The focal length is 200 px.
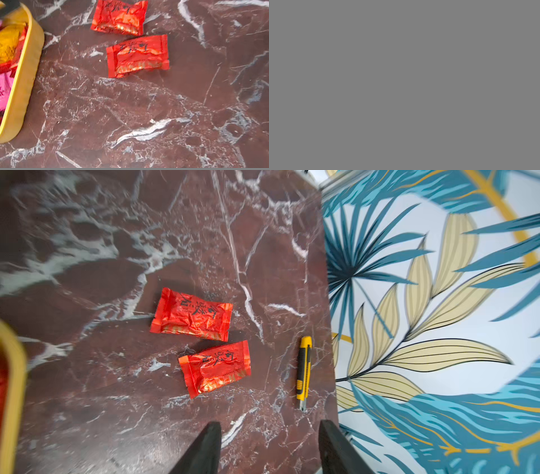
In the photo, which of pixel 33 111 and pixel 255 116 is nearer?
pixel 255 116

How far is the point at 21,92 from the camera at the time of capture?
32.8 centimetres

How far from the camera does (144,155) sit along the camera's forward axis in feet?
1.061

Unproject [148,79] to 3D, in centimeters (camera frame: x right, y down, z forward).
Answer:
(2.1, -0.9, 34.4)

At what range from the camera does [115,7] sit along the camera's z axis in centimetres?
33.8

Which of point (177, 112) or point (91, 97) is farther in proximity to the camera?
point (91, 97)

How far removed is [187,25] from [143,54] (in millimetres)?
92

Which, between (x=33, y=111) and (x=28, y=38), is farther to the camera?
(x=33, y=111)

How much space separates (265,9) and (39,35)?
1.236ft

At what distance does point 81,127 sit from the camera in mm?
343

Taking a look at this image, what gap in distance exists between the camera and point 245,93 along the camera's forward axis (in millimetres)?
323

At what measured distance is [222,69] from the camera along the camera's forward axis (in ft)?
1.090

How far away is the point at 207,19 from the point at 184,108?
14.2 centimetres

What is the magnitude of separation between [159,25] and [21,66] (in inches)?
9.56

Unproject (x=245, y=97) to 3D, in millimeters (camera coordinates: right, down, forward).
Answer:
(156, 16, 322)

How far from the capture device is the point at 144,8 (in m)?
0.333

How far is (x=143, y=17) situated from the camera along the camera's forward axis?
13.10 inches

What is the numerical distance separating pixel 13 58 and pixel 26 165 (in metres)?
0.177

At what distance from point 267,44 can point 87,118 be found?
29.8cm

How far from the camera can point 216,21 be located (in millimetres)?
347

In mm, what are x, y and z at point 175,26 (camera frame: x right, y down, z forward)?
(68, -92, 354)
